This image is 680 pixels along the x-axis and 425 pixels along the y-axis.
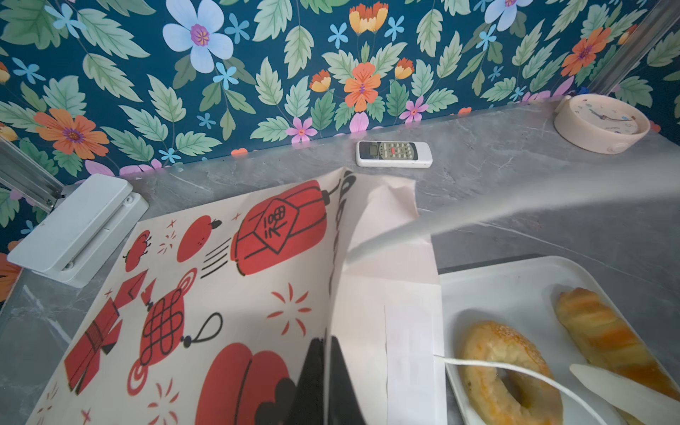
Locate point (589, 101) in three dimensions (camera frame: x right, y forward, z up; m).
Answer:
(0.519, 0.468, 0.212)

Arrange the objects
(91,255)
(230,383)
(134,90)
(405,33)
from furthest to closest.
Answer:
(405,33), (134,90), (91,255), (230,383)

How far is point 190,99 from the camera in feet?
1.267

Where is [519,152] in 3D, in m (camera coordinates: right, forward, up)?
(0.360, 0.443, 0.111)

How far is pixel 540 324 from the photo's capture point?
27.9 cm

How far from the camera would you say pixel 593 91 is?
573 millimetres

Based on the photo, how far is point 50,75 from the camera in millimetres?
319

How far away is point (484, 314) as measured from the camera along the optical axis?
0.286 m

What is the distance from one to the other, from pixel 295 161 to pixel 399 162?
0.615 feet

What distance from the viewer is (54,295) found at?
31.1 cm

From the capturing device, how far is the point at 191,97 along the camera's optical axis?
0.384 metres

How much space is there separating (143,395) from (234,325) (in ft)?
0.244

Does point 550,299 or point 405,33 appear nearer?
point 550,299

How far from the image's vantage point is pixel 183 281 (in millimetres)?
179

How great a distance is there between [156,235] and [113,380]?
136 mm

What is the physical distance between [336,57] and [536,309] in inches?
17.33

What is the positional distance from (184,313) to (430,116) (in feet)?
1.839

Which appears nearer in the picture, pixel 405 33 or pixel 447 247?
pixel 447 247

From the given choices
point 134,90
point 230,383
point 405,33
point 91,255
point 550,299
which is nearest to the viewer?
point 230,383

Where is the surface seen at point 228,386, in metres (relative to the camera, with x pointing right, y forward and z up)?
(-0.048, 0.115, -0.077)

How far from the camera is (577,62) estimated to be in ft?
1.693

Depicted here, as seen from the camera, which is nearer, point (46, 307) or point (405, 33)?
point (46, 307)

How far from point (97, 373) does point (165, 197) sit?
0.921 feet
